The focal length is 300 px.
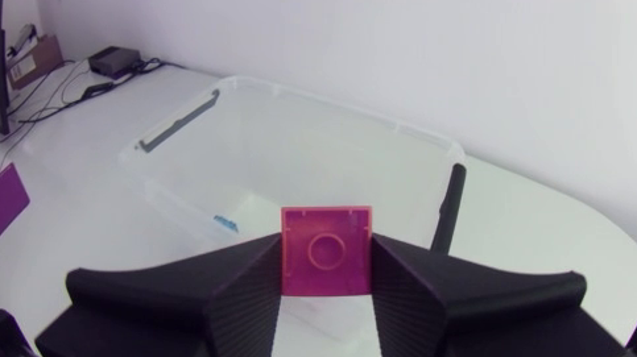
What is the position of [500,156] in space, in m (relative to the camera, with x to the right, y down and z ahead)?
(0.344, -0.039, 0.493)

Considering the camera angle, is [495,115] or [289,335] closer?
[289,335]

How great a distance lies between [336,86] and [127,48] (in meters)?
0.830

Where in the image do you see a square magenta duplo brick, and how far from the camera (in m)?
[326,252], 0.101 m

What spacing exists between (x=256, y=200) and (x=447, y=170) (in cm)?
28.6

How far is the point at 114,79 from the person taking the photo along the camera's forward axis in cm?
74.7

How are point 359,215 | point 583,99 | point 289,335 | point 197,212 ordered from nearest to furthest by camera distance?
point 359,215 → point 197,212 → point 289,335 → point 583,99

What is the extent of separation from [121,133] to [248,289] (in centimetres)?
65.1

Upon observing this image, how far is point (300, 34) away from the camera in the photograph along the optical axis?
21.22 inches

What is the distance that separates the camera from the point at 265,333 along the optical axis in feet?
0.256

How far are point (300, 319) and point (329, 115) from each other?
228mm

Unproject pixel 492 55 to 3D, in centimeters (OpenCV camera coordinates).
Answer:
(27.4, -19.1, 38.6)

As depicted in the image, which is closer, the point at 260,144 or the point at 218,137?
the point at 218,137

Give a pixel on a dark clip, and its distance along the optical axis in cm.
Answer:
(450,208), 19.7 cm

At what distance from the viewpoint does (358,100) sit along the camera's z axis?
1.902 ft

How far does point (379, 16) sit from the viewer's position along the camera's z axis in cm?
44.2

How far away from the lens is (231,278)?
2.15 inches

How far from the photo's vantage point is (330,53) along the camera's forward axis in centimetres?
53.8

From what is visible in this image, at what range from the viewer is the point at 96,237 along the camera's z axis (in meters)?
0.365
